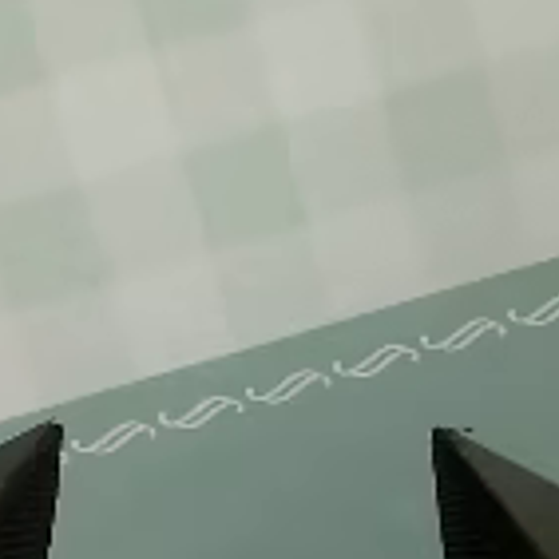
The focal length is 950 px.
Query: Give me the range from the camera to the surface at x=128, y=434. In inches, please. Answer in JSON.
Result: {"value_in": 14.4}
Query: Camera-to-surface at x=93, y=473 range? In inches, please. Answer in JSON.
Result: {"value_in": 14.4}
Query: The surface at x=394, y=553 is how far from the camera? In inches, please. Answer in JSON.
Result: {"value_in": 14.6}
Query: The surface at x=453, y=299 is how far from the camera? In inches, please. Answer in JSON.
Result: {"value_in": 14.6}
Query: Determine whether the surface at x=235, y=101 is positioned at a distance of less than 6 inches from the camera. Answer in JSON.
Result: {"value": false}
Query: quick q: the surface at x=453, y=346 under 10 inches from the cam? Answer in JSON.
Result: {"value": false}
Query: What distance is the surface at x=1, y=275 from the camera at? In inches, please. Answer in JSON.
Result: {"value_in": 14.3}
